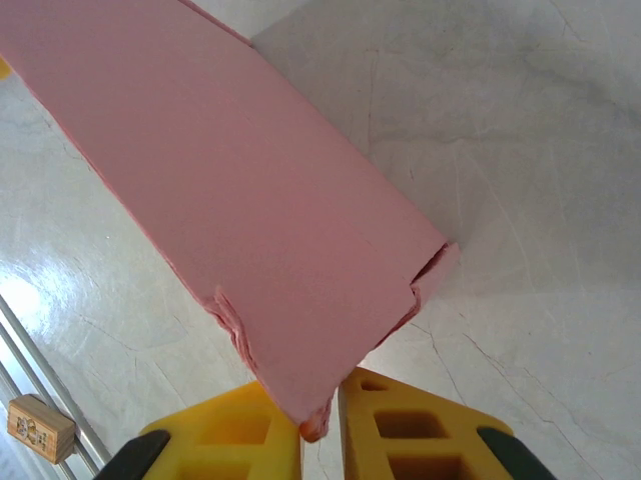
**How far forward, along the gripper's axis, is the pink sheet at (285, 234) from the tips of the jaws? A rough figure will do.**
1 centimetre

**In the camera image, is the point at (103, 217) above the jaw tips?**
yes

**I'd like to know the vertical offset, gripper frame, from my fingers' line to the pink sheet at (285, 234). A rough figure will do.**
up 4 centimetres

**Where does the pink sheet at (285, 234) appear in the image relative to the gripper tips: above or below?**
above

